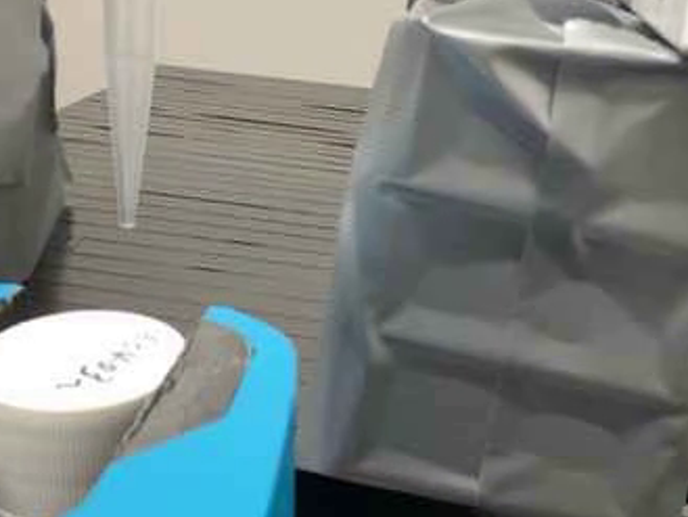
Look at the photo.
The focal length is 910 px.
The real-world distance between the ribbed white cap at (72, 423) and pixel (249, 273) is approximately 24.1 cm.
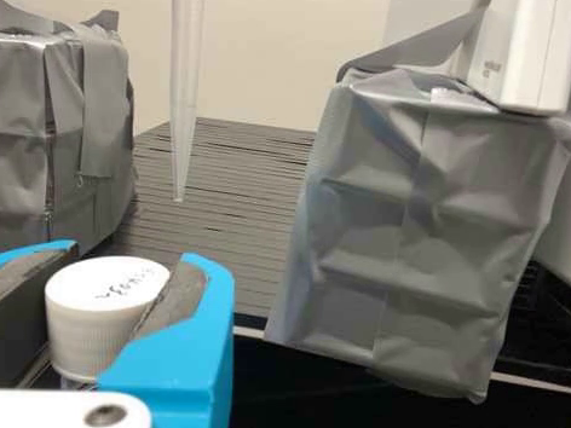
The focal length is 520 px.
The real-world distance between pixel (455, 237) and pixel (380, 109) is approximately 5.5 cm.
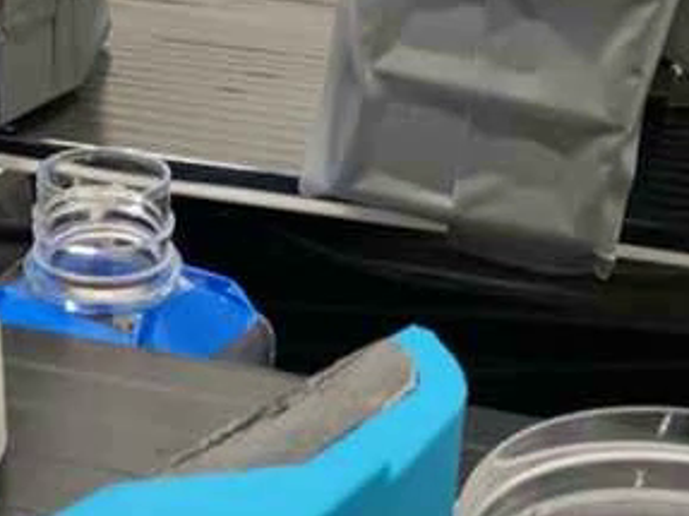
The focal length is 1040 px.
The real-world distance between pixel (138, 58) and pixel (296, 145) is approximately 13.9 cm.
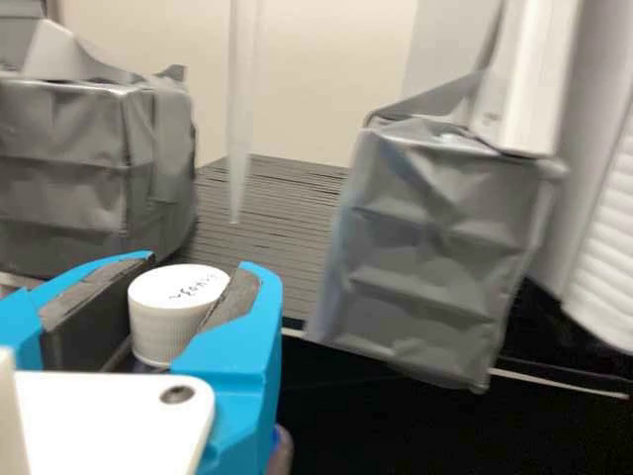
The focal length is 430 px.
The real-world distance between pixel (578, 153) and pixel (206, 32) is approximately 73.7 cm.
